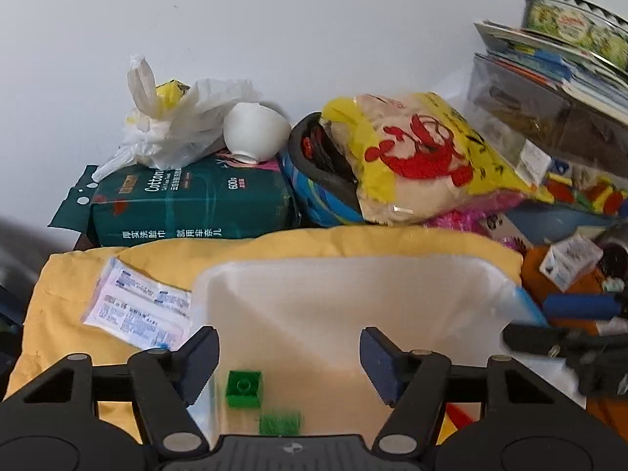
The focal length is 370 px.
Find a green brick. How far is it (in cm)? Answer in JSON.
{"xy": [244, 389], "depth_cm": 31.7}
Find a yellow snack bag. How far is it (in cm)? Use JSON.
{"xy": [426, 155], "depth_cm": 39.2}
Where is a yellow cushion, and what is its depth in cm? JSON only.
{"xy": [65, 296], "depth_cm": 35.0}
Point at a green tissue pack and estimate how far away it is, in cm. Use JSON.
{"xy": [192, 203], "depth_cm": 43.9}
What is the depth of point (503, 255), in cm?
39.1
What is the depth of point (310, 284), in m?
0.29
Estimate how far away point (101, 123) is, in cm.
53.3
